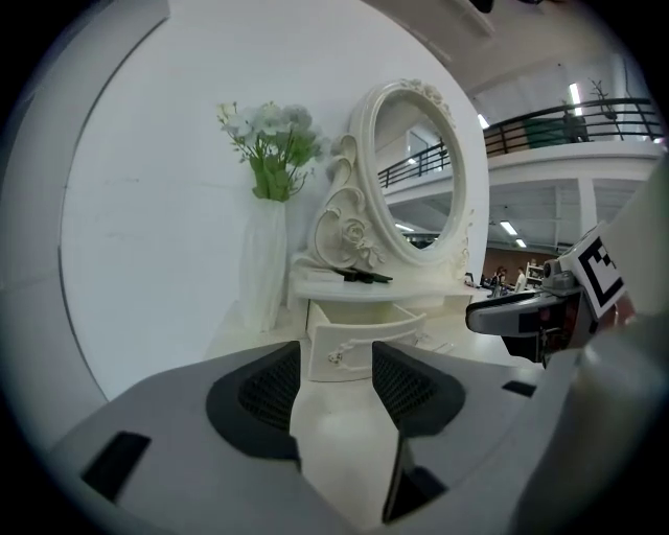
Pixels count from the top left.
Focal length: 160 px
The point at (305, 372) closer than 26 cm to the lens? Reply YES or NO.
YES

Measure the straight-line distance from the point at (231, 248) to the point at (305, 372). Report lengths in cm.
Roughly 28.3 cm in a straight line.

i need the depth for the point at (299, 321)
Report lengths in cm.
22.5 cm from the camera.

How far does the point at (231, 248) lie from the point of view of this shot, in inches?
11.8 in from the camera.

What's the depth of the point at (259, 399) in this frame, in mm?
I'd say 51 mm.

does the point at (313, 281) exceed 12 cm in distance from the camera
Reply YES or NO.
YES

